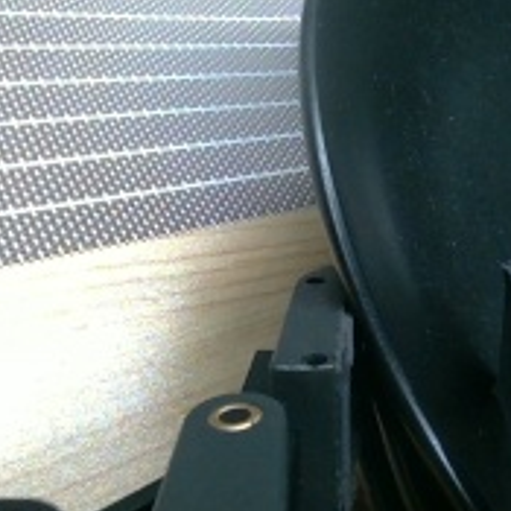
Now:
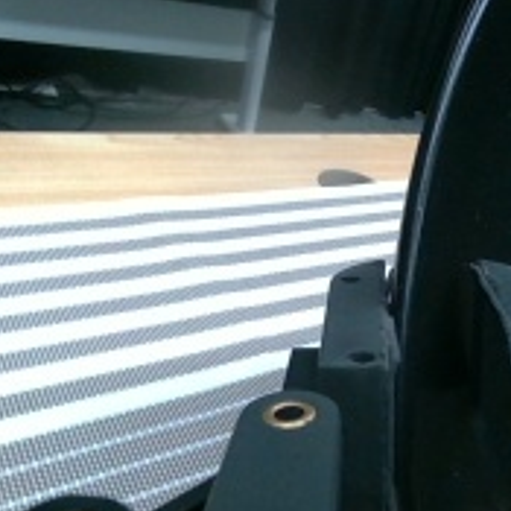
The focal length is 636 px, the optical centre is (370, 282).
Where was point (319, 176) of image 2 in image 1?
out of view
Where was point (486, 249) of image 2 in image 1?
moved
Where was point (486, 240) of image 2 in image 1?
moved
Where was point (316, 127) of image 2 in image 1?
out of view
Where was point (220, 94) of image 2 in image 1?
out of view
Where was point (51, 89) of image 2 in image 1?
out of view
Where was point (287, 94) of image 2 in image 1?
out of view
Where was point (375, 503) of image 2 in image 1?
on the gripper
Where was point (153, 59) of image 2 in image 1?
out of view
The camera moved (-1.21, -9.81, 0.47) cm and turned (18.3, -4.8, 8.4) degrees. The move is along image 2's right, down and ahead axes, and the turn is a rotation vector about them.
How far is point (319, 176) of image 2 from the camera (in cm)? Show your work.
In image 1: out of view, so can't triangulate
Estimated depth ≈ 45.1 cm
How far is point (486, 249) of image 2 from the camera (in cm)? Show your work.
In image 1: it moved, so can't triangulate
Estimated depth ≈ 12.4 cm
